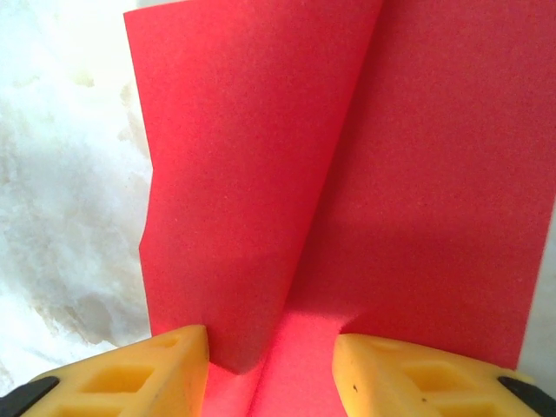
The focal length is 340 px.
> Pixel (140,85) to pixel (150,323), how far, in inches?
Approx. 2.7 inches.
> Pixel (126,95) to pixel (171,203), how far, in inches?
Approx. 1.2 inches.
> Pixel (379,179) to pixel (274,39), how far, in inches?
Approx. 1.3 inches.
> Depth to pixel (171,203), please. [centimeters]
Approx. 8.9 centimeters.
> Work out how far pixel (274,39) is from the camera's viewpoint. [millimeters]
Approx. 63 millimeters.
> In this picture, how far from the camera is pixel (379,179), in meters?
Approx. 0.062 meters.
